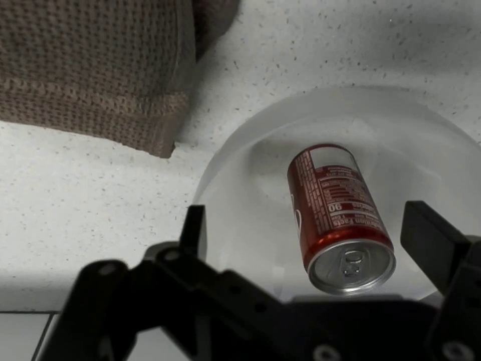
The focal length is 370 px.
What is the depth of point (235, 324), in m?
0.082
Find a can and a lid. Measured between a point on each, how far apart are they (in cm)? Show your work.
Can: at (344, 239), depth ~ 21.6 cm
Lid: at (351, 266), depth ~ 23.1 cm
Difference in the image plane ~ 2.1 cm
Depth difference = 23.1 - 21.6 = 1.5 cm
Straight-line distance = sqrt(difference in the image plane**2 + depth difference**2) = sqrt(2.1**2 + 1.5**2) = 2.6 cm
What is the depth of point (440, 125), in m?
0.188
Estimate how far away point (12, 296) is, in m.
0.425
